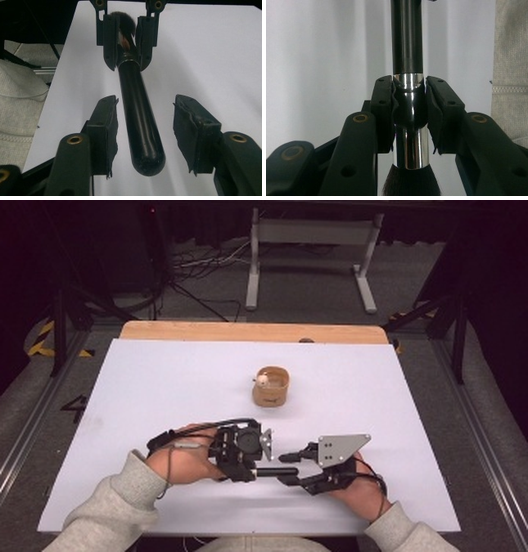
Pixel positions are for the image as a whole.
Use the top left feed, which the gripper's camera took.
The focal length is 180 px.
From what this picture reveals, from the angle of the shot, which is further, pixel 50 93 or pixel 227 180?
pixel 50 93

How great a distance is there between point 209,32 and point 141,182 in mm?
339

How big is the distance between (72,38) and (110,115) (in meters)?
0.274

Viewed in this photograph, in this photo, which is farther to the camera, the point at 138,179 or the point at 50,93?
the point at 50,93

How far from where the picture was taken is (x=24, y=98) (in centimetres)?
23.1

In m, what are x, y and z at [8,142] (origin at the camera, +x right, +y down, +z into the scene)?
(-0.130, 0.048, 0.188)

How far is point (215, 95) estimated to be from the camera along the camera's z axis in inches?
8.97

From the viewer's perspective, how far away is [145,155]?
0.077 m

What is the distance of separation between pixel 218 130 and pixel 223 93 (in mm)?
185

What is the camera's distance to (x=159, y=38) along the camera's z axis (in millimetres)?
332

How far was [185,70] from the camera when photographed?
262mm

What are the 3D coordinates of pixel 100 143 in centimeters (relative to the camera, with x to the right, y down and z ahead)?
(-1.2, 1.8, 7.2)

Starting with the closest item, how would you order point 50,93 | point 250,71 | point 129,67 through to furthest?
point 129,67 → point 50,93 → point 250,71

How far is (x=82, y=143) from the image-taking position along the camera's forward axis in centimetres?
6.6

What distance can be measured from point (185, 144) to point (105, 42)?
8.7 cm

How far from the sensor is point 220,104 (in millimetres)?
216

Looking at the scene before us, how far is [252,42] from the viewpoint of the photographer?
0.347 meters
